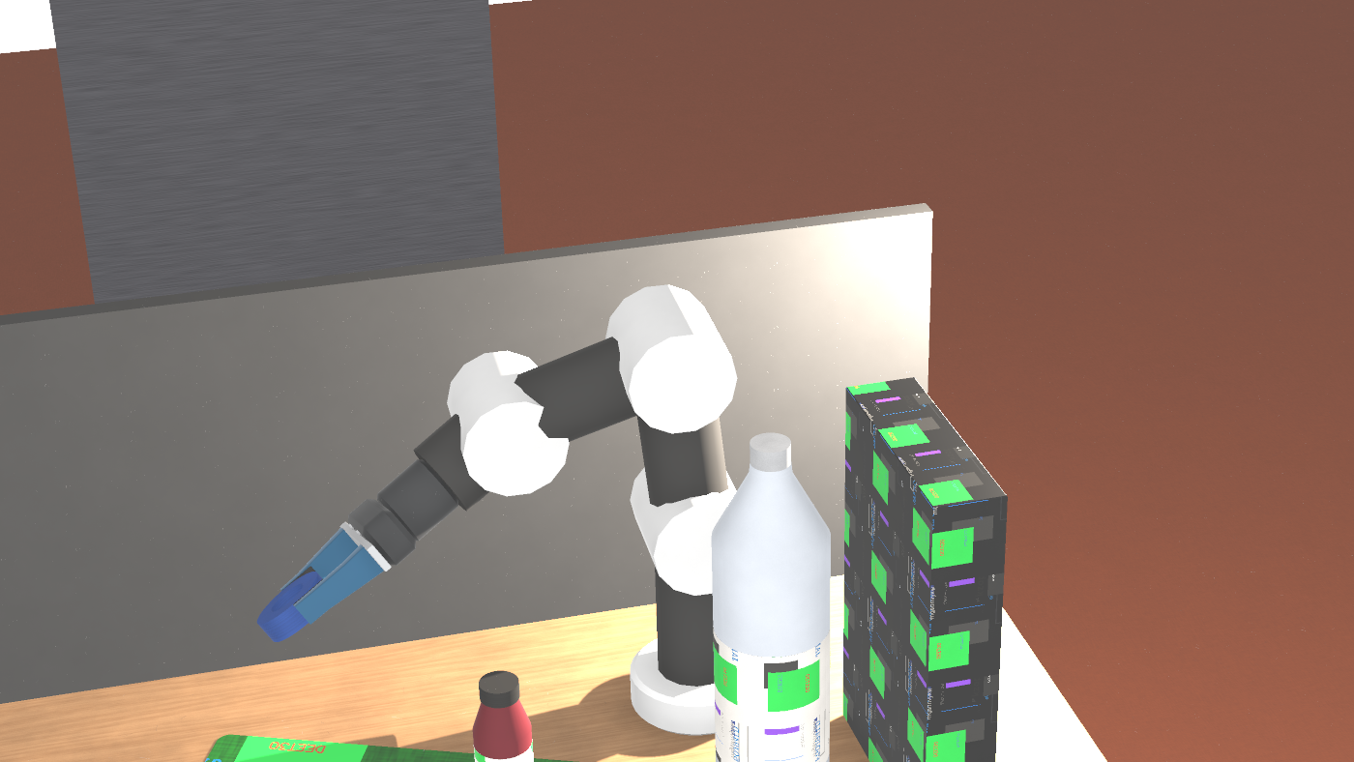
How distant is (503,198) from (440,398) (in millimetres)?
2933

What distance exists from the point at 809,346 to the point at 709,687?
40.2cm

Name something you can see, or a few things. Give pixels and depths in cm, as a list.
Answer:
- box [919, 581]: 171.7 cm
- bottle [501, 721]: 177.9 cm

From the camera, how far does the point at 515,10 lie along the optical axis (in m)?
6.140

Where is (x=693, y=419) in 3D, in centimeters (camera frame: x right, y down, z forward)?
(1.3, 2.9, 181.7)

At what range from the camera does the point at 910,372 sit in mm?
2256

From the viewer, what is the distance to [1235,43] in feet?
18.992

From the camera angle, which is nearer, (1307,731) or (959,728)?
(959,728)

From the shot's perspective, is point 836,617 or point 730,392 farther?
point 836,617

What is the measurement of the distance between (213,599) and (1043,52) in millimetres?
3936

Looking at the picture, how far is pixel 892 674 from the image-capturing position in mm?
1814

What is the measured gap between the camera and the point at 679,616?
191.8cm

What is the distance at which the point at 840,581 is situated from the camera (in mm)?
2146

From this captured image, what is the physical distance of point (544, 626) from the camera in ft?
6.869

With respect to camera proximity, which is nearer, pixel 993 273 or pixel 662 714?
pixel 662 714

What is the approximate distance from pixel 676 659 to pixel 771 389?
0.371m

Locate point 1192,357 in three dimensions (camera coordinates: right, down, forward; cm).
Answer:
(93.0, -4.3, 432.9)

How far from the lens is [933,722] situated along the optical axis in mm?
1748
